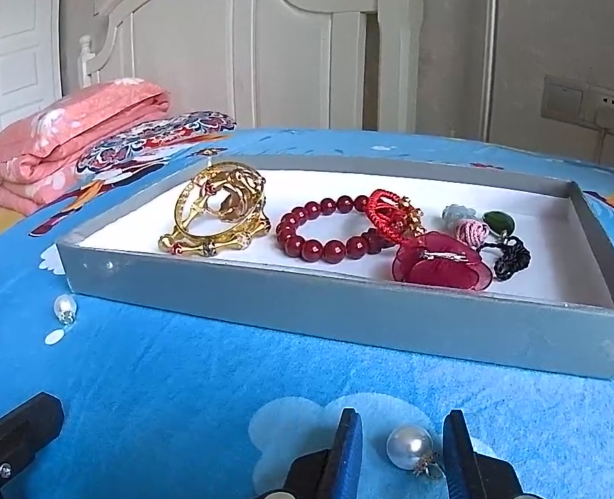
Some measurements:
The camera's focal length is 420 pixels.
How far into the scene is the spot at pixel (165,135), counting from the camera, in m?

It's 0.819 m away.

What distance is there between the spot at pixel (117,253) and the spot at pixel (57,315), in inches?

Around 2.3 in, point to point.

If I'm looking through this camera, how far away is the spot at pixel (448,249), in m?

Its depth is about 0.185 m.

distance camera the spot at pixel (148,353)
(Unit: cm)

The depth is 17.8 cm.

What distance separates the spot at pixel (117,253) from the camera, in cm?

That's 19.9 cm.

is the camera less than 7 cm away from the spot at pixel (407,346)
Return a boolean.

False

